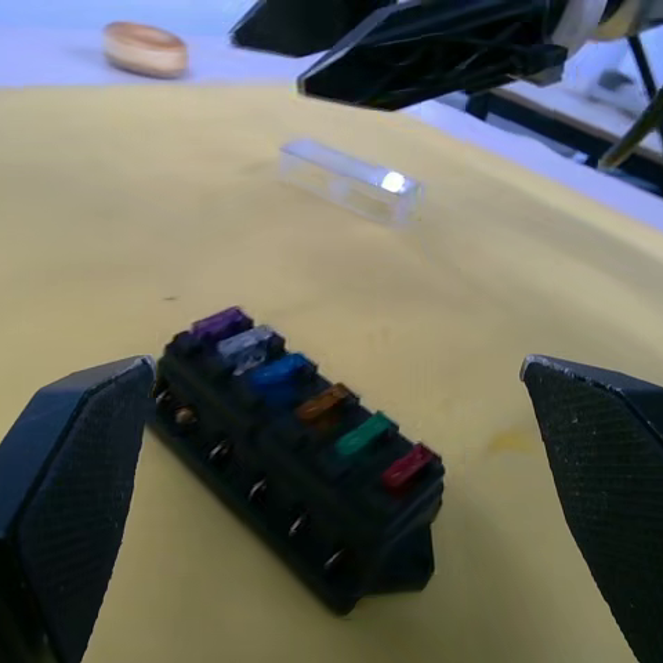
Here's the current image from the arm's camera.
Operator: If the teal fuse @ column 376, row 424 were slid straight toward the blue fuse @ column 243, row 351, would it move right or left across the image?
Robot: left
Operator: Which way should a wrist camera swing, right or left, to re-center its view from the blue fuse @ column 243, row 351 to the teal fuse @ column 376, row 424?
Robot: right
